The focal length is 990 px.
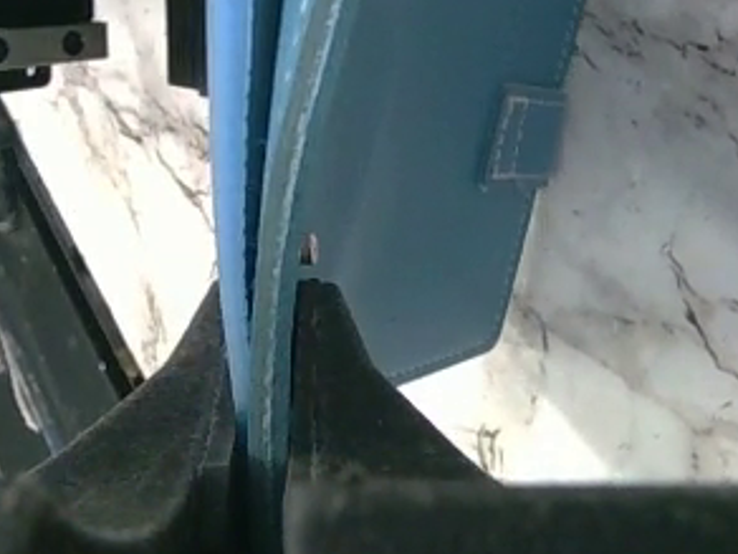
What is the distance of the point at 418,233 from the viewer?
7.06 inches

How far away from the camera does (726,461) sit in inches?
8.04

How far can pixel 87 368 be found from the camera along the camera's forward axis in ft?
1.364

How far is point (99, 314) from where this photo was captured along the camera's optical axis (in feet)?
1.349

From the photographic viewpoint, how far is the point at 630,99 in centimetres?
20.7

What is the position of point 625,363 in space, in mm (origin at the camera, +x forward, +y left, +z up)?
(218, -55, -18)

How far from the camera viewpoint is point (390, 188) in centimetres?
16.7

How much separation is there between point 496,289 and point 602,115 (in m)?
0.044

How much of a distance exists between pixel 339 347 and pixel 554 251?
0.123m

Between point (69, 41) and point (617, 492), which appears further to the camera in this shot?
point (69, 41)

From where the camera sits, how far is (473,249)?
0.197 m

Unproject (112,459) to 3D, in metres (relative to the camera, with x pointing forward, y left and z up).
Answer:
(0.083, 0.021, -0.015)

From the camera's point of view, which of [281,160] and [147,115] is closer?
[281,160]

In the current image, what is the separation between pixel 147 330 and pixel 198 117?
0.089m

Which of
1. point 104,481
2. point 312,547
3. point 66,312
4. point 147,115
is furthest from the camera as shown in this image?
point 66,312

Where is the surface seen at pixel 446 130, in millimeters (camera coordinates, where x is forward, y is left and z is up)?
(175, -14, 26)

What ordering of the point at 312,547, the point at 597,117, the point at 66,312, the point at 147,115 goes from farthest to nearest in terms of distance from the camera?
the point at 66,312 > the point at 147,115 > the point at 597,117 > the point at 312,547

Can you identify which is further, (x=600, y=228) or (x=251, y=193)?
(x=600, y=228)

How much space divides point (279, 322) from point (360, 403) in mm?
11

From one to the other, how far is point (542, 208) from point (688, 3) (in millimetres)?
57

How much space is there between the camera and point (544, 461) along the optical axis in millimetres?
239

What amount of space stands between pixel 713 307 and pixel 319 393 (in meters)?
0.125

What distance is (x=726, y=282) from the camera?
0.649 ft
